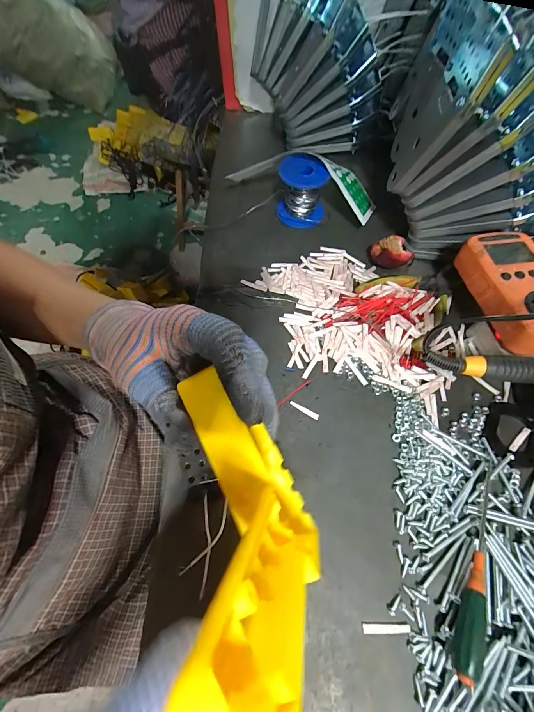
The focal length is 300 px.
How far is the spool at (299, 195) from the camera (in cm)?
38.9
